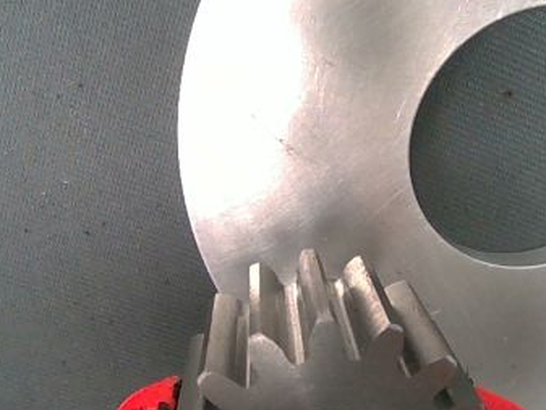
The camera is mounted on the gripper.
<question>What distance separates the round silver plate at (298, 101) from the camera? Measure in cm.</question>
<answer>11.9 cm</answer>
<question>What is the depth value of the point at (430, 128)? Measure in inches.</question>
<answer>5.1 in</answer>
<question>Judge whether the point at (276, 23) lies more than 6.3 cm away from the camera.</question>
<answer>yes</answer>
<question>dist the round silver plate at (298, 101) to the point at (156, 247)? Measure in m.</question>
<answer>0.043 m</answer>
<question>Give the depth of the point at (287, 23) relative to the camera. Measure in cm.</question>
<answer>11.5 cm</answer>
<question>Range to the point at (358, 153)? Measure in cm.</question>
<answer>12.3 cm</answer>
